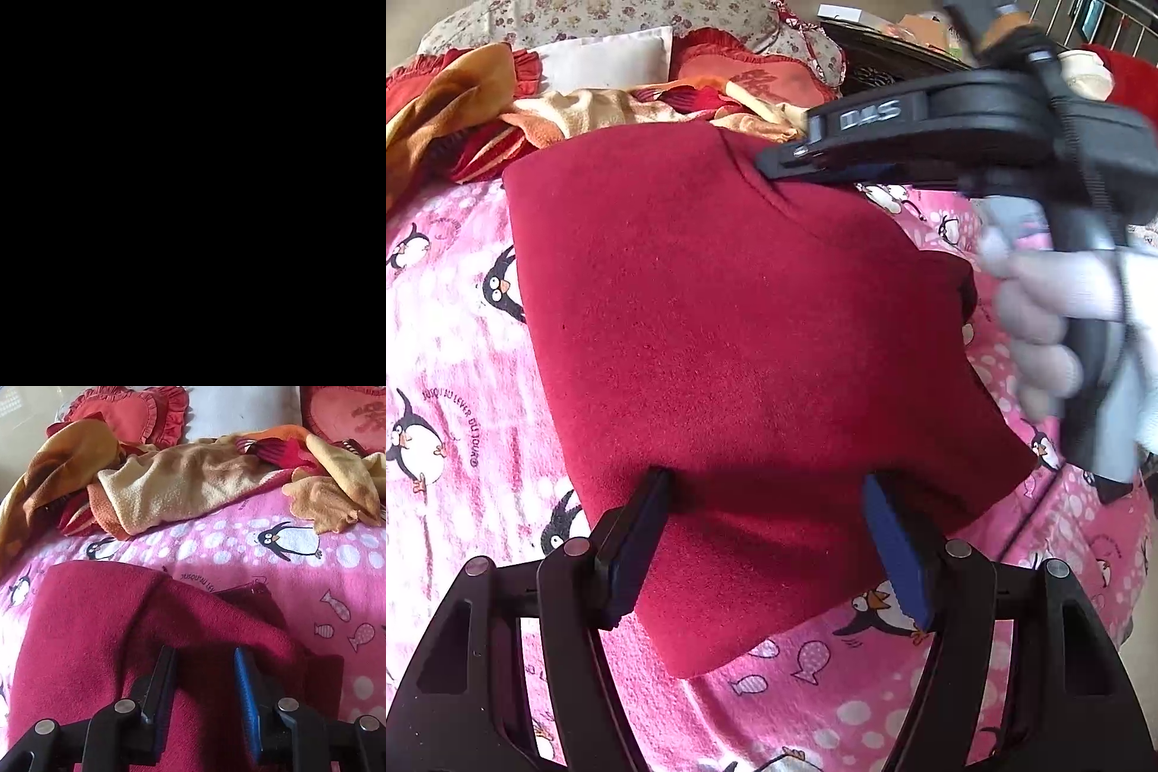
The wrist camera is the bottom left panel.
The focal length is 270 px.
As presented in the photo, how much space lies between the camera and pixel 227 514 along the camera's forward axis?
0.25 metres

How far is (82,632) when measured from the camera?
0.14 metres

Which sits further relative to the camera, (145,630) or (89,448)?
(89,448)

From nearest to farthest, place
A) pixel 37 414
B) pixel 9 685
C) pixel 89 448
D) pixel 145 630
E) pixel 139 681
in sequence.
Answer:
pixel 139 681 < pixel 145 630 < pixel 9 685 < pixel 89 448 < pixel 37 414

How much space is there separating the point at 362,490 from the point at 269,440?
137 mm

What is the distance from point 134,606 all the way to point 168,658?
0.04 metres

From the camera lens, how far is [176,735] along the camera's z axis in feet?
0.30

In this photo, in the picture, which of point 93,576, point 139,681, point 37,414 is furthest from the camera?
point 37,414

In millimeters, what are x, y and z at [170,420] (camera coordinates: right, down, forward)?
(-54, -361, 530)

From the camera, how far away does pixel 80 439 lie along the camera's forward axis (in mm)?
268

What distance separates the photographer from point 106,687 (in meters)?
0.11

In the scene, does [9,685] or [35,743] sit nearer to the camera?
[35,743]

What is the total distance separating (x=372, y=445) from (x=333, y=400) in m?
0.16

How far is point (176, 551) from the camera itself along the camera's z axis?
0.23 metres

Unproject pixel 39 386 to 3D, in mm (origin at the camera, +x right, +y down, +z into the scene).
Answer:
(-729, -912, 859)

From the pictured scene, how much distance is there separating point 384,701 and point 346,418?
606 mm

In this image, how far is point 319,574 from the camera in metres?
0.17

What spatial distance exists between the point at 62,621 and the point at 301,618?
0.488 ft

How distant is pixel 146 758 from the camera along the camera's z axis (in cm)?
6.1

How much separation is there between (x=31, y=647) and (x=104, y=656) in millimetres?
68

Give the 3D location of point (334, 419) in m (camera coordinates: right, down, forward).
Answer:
(0.323, -0.375, 0.478)

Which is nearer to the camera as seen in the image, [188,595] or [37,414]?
[188,595]

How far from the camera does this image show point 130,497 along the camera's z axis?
246mm
